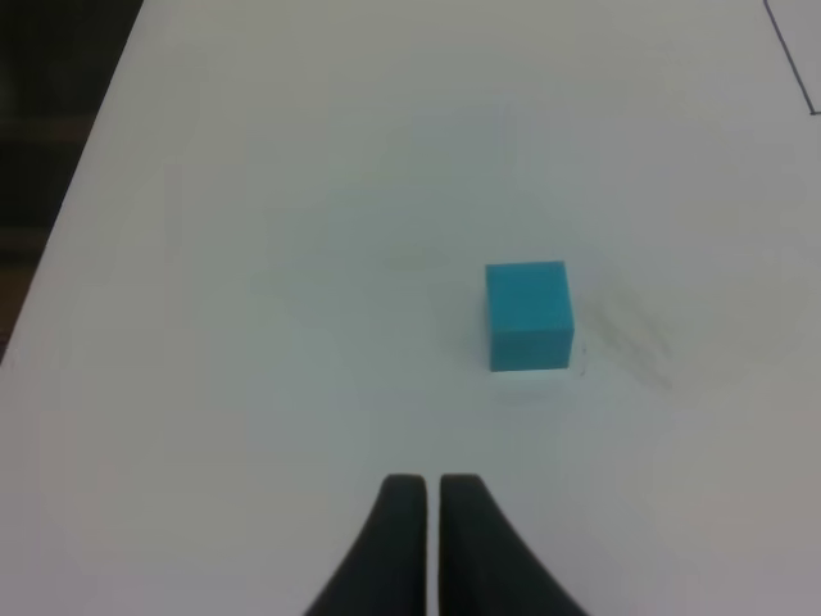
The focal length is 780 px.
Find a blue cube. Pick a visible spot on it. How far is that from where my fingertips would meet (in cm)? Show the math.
Where the fingertips would meet: at (438, 502), depth ≈ 12.4 cm
Blue cube: at (529, 294), depth ≈ 37.0 cm
Ahead = object depth - fingertip depth = 37.0 - 12.4 = 24.6 cm
Right of the fingertips ≈ 5.0 cm
Down from the fingertips ≈ -3.9 cm
Straight-line distance = √(ahead² + right² + down²) = √(24.6² + 5.0² + (-3.9)²) = 25.4 cm
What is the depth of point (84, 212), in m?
0.477
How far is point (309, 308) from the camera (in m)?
0.421
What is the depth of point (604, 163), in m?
0.472
